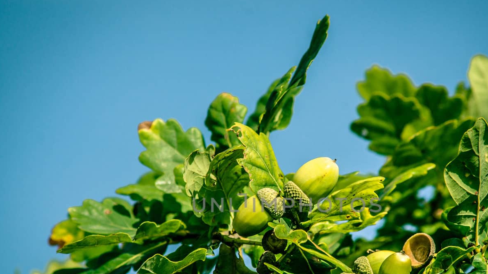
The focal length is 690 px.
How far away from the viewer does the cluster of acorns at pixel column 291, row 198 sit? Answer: Approx. 316 mm.
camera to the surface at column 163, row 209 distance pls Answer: Approx. 408 mm.
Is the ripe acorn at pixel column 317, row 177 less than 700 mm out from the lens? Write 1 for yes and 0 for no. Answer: 1
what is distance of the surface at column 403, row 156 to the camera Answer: Approx. 461 mm.
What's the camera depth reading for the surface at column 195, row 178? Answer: Approx. 330 mm.
